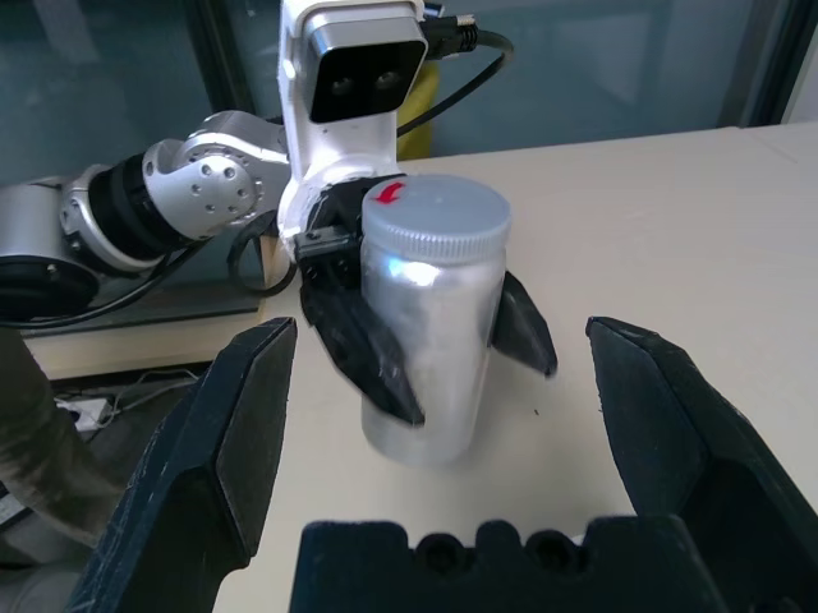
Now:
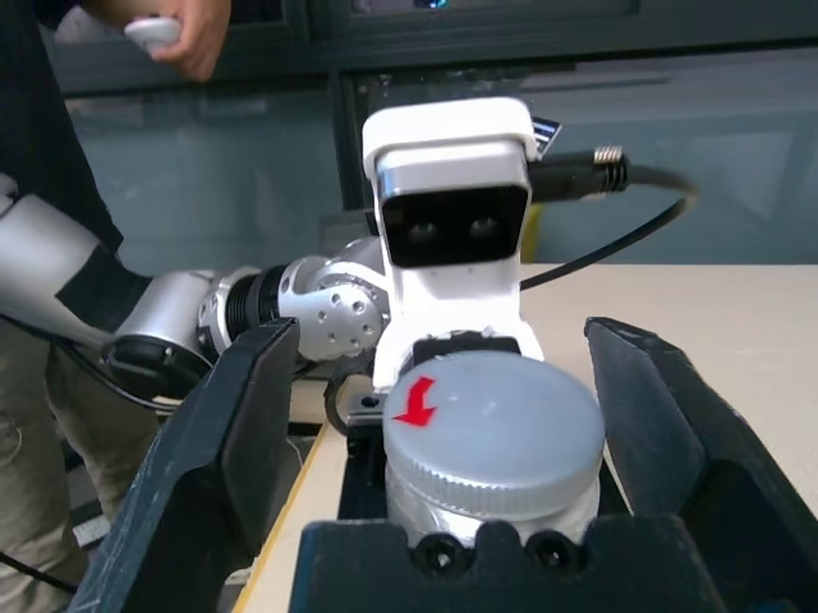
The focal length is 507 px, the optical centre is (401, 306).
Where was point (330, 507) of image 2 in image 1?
hidden
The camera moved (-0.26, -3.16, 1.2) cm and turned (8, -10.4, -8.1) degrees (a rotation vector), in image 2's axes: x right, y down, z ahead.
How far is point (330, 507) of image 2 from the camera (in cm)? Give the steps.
In image 1: hidden, so can't triangulate
Depth ≈ 31.6 cm
